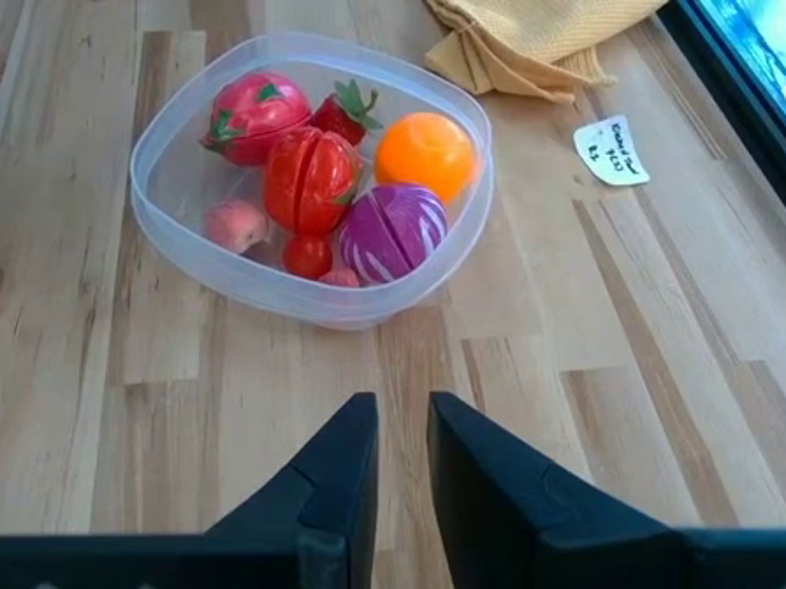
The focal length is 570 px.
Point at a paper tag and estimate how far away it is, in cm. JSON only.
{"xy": [604, 143], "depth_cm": 38.4}
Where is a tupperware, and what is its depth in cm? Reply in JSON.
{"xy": [181, 176], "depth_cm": 34.4}
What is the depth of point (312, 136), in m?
0.289
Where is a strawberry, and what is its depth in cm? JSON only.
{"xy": [342, 116], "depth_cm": 31.6}
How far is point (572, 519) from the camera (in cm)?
6.0
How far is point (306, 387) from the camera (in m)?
0.278
